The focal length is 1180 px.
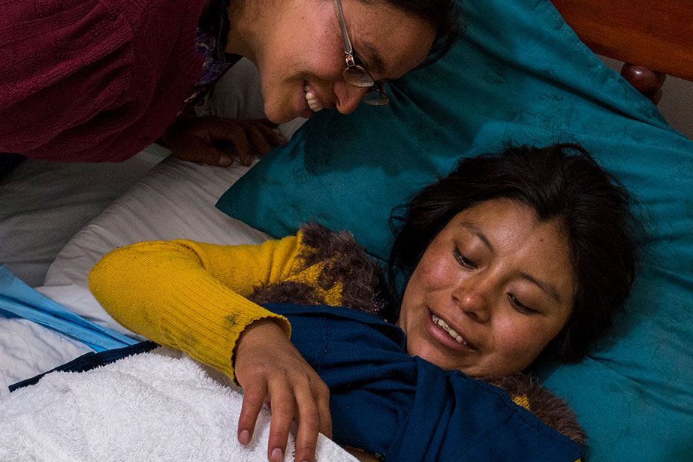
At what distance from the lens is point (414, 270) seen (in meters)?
1.50

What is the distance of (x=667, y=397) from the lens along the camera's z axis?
146 cm

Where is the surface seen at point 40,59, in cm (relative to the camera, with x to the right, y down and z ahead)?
(-34, -19, 130)

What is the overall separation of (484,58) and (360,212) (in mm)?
278

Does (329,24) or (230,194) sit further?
(230,194)

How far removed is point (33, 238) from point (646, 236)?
0.92m

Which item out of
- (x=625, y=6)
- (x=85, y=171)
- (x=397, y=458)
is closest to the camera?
(x=397, y=458)

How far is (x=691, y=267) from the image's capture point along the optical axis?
1.55 metres

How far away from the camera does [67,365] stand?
1430 millimetres

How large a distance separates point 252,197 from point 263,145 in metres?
0.20

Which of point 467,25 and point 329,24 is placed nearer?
point 329,24

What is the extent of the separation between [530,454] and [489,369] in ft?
0.43

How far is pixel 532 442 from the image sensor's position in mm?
1322

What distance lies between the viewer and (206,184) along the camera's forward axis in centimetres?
184

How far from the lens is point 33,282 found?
1.80 metres

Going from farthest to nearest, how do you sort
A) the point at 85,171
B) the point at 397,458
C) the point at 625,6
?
the point at 85,171
the point at 625,6
the point at 397,458

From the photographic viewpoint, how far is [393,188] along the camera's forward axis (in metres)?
1.65

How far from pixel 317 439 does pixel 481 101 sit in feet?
2.05

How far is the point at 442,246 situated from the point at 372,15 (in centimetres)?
29

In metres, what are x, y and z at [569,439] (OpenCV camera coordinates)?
(0.26, 0.24, 1.38)

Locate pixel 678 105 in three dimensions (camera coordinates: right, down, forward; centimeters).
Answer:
(50, -19, 180)

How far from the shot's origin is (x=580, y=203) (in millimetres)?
1437
